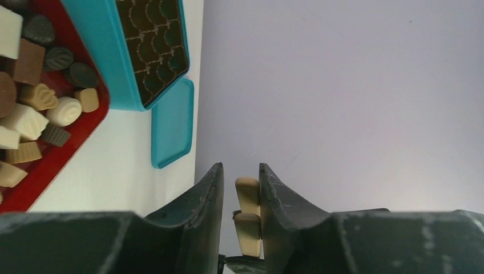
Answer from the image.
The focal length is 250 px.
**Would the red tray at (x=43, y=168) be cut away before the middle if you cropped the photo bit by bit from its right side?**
No.

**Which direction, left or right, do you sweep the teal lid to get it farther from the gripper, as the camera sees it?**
Left.

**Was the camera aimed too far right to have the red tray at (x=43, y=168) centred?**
Yes.

